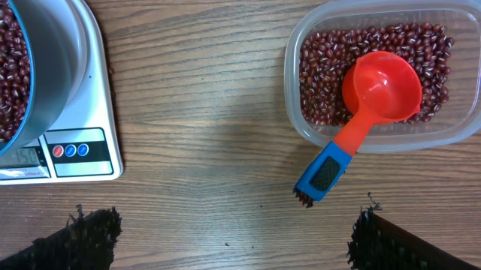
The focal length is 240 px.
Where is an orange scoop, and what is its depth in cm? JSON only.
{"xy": [381, 85], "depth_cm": 22.1}
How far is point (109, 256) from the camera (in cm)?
8.8
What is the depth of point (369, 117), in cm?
19.6
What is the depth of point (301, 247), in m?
0.29
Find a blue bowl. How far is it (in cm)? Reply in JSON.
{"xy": [50, 70], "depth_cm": 18.2}
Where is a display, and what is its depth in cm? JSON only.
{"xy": [24, 157], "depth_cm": 26.7}
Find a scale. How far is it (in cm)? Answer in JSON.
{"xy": [72, 154], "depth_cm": 26.5}
